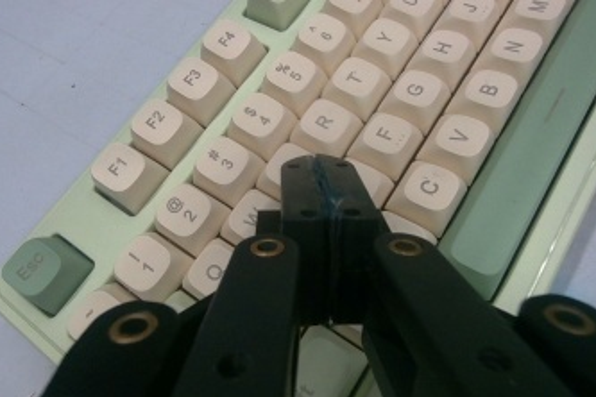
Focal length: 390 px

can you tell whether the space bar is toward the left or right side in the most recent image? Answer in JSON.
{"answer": "right"}
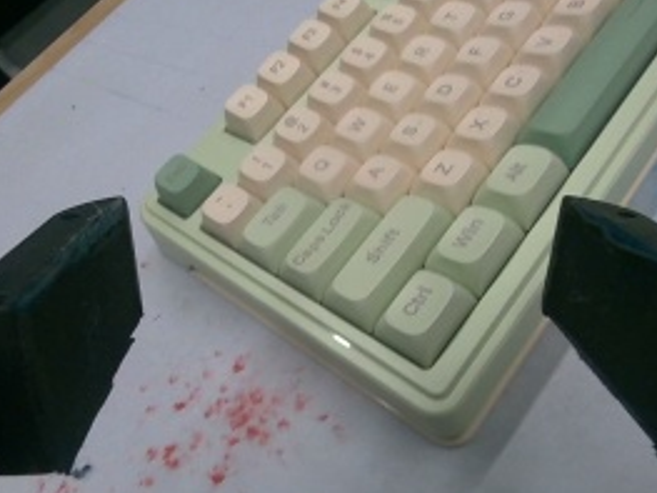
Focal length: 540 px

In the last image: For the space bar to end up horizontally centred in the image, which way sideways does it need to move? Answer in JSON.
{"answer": "left"}
